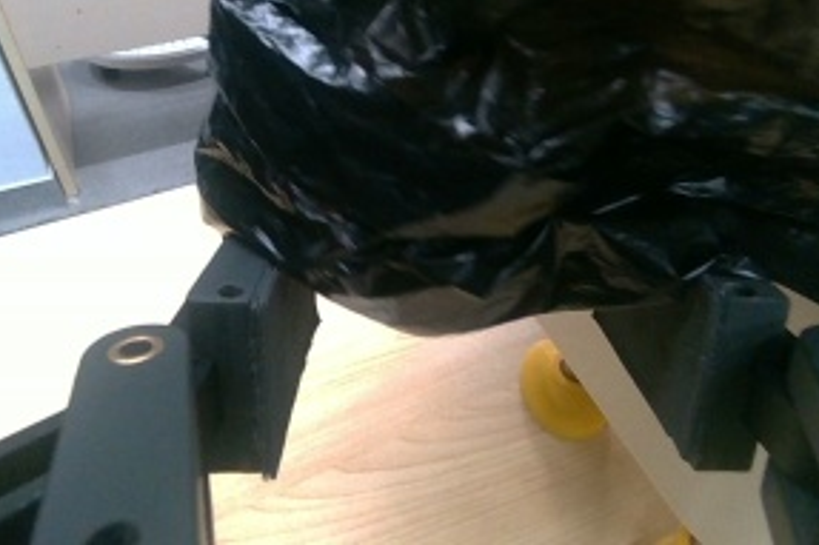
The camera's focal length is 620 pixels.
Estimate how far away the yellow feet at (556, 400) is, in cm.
25.3
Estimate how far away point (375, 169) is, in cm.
7.2
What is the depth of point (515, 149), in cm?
6.8
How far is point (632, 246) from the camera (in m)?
0.08
